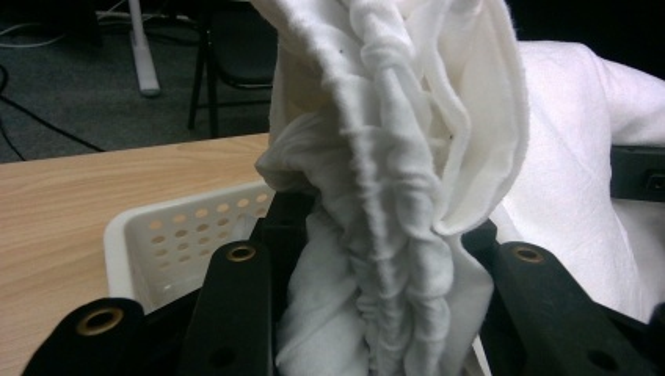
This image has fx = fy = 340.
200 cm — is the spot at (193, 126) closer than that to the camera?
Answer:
Yep
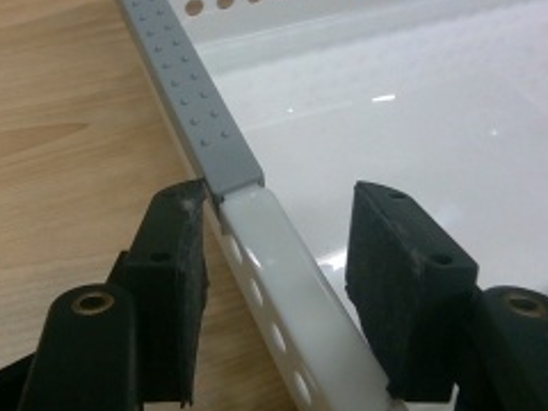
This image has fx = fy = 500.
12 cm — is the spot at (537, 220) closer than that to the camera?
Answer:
Nope
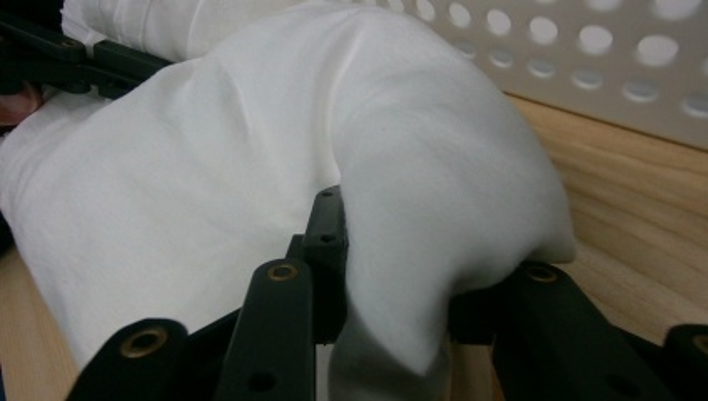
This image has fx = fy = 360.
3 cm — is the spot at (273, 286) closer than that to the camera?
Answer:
Nope
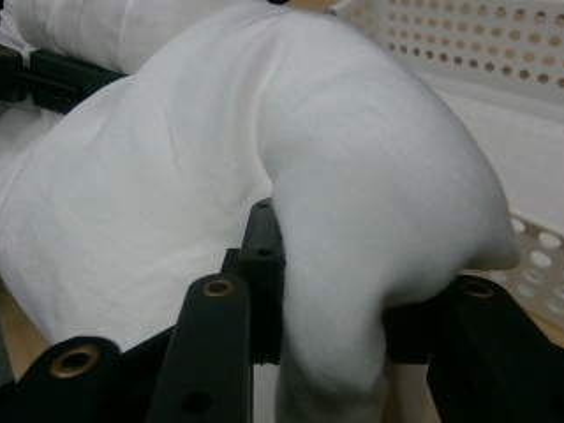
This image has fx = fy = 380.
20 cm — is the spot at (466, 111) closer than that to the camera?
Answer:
Nope
